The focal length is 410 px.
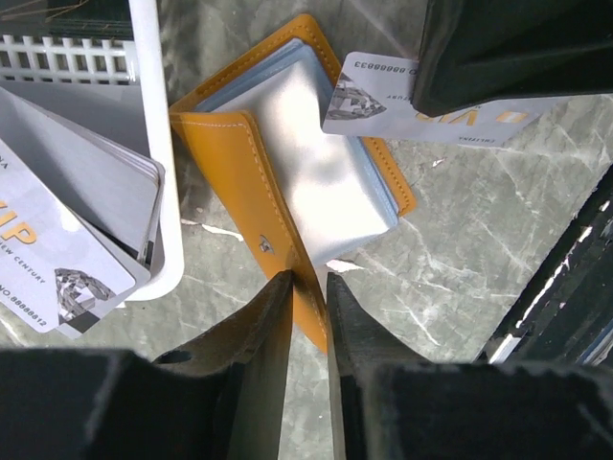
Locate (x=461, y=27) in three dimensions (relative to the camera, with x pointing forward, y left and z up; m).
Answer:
(0.104, -0.040, 0.052)

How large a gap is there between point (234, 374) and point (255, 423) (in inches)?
0.64

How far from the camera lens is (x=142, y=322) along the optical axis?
243 mm

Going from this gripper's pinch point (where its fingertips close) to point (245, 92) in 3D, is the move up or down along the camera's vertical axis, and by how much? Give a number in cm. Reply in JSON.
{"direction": "up", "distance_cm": 7.8}

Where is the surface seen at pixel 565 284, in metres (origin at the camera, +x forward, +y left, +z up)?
(0.243, -0.159, -0.033)

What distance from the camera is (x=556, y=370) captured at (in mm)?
32

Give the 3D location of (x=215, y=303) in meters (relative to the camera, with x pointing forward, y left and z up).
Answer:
(0.239, 0.052, -0.042)

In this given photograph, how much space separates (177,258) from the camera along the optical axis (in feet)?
0.574

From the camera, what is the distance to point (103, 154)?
0.508 feet

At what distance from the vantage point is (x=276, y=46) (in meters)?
0.173

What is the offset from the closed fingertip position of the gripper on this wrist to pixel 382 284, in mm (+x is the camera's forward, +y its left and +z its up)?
(88, -43, -13)

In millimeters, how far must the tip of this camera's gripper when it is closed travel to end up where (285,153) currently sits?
69

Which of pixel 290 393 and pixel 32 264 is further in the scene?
pixel 290 393

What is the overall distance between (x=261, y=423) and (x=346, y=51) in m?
0.154

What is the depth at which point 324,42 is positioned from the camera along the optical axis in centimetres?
17.3

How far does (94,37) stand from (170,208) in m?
0.075

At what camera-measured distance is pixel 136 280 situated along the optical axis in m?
0.178

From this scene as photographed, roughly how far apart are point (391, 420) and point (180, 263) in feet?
0.516

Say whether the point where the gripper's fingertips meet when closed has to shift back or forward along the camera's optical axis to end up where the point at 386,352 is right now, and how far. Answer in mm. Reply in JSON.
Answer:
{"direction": "back", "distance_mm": 72}

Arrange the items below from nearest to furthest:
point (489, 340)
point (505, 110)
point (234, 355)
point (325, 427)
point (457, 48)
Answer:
point (234, 355) → point (457, 48) → point (505, 110) → point (489, 340) → point (325, 427)

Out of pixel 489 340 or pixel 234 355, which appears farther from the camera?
pixel 489 340

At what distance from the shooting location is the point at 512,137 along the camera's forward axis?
199 mm

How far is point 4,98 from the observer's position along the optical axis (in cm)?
15.7

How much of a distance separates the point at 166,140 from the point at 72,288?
0.261 feet

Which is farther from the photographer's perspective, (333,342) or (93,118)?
(93,118)

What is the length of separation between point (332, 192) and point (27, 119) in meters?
0.125

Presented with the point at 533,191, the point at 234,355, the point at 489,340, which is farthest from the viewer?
the point at 489,340
